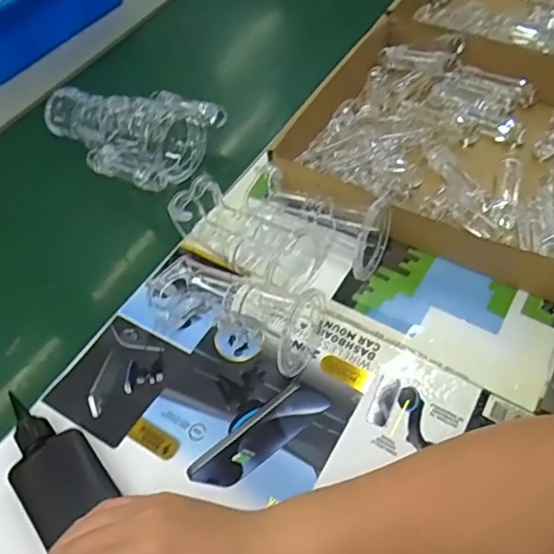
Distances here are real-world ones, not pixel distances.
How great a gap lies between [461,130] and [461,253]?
17.1 cm

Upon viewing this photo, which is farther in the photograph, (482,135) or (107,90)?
(107,90)

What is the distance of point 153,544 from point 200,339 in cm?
20.8

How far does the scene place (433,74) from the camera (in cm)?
63.1

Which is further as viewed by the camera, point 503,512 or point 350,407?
point 350,407

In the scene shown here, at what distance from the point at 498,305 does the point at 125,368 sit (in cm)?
31.7

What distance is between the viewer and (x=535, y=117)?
62.8cm

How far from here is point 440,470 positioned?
340 mm

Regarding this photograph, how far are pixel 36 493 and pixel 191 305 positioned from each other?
0.588ft

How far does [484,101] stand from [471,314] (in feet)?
0.861

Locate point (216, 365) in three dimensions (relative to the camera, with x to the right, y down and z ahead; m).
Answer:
(-0.049, 0.072, 0.453)

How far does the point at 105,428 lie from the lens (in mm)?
423

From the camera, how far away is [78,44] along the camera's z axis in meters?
0.785

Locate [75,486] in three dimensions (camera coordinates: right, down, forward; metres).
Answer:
(-0.146, 0.152, 0.402)

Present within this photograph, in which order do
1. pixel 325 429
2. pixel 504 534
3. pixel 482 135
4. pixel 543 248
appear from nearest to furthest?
pixel 504 534 → pixel 325 429 → pixel 543 248 → pixel 482 135

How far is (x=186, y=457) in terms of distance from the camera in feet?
1.340

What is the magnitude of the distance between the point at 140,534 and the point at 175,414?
0.157 meters

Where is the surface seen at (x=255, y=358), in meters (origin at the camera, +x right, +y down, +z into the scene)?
(-0.017, 0.066, 0.452)

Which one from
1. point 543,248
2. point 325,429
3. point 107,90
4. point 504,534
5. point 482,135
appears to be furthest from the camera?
point 107,90

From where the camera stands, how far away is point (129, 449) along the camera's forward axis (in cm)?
41.2

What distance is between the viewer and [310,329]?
46.7 centimetres

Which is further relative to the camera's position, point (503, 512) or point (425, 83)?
point (425, 83)

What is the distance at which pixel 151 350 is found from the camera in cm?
46.3
